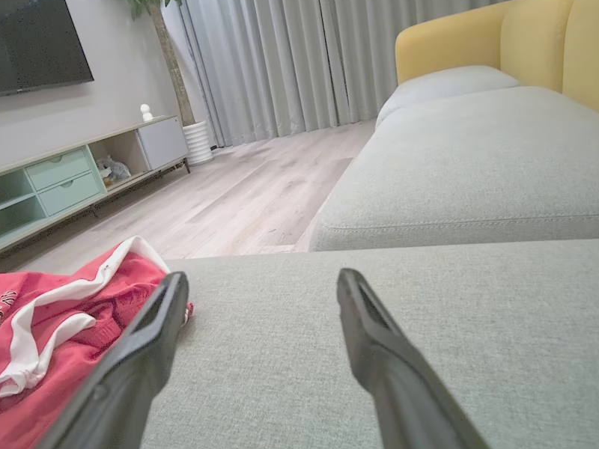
**Question:** I'd like the distance from the camera to point 16,254.
[1] 3.21 metres
[2] 0.82 metres
[3] 1.30 metres
[4] 2.04 metres
**Answer:** 4

**Question:** Between point 573,70 and point 139,58, which is nearer the lens?
[1] point 573,70
[2] point 139,58
**Answer:** 1

**Question:** From where this photo was taken, how far away is point 117,61?
[1] 4.36 metres
[2] 2.86 metres
**Answer:** 2

**Question:** Depth to point 579,325, please.
[1] 0.25 metres
[2] 0.16 metres
**Answer:** 1

**Question:** What's the depth to point 349,123?
[1] 3.61 metres
[2] 14.99 metres
[3] 30.57 metres
[4] 7.35 metres
**Answer:** 1

**Question:** What's the camera depth reading for point 76,111?
[1] 8.04 metres
[2] 4.46 metres
[3] 2.48 metres
**Answer:** 3

